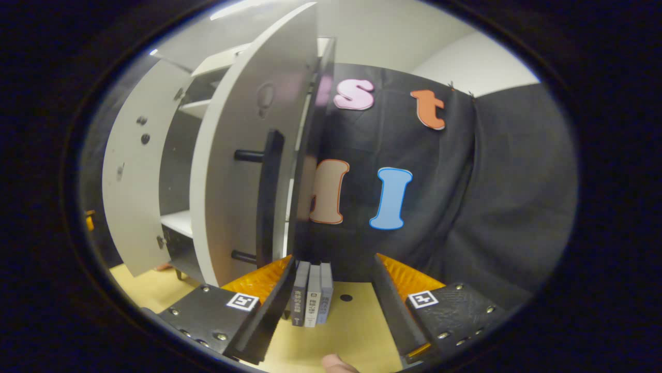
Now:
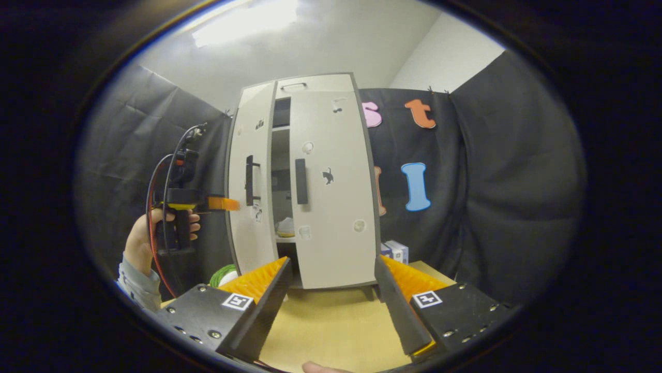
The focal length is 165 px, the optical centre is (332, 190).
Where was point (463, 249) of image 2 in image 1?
hidden
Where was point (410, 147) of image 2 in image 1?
[400, 147]
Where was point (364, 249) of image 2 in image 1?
hidden
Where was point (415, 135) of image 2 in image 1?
[412, 134]
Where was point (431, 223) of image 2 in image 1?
[395, 248]
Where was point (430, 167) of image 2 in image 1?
[418, 179]
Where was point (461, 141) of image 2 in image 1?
[470, 157]
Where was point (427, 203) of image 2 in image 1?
[399, 223]
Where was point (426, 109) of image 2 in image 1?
[438, 105]
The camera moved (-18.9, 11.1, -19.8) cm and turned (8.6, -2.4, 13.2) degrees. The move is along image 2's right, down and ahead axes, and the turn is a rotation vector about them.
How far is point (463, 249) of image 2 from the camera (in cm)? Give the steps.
Same point in image 1: hidden, so can't triangulate
Depth by eye ≈ 81.7 cm
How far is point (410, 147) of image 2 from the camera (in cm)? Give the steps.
Same point in image 1: (400, 147)
Lens distortion: too large to triangulate
Depth by eye ≈ 90.1 cm
